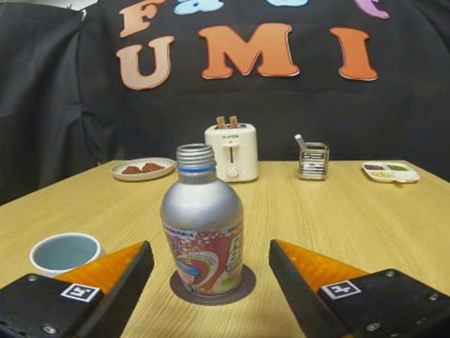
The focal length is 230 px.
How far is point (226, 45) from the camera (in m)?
0.850
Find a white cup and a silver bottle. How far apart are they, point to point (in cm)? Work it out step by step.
White cup: pixel (64, 252), depth ≈ 18.6 cm
Silver bottle: pixel (202, 227), depth ≈ 16.8 cm
Difference across the image ≈ 15.3 cm
Depth difference = 18.6 - 16.8 = 1.8 cm
Total distance = √(difference across the image² + depth difference²) = √(15.3² + 1.8²) = 15.4 cm
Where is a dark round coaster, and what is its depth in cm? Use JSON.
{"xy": [240, 293], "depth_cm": 21.6}
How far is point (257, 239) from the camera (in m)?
0.334
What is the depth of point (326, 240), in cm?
29.8
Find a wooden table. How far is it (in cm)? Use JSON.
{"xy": [366, 235], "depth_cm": 28.2}
